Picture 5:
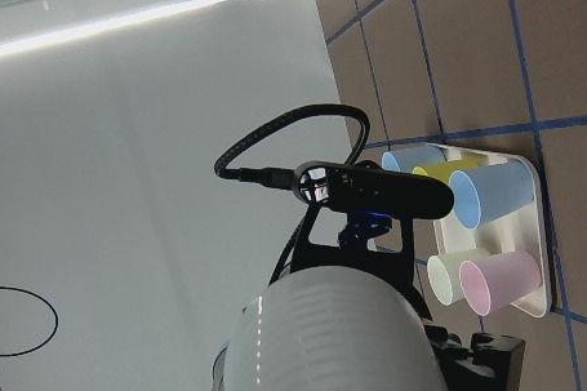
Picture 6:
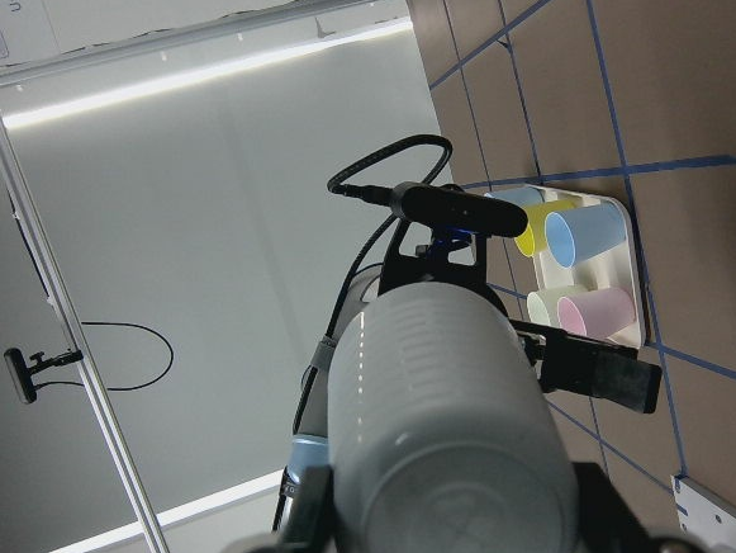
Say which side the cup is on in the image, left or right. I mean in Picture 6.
right

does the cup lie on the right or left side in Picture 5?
right

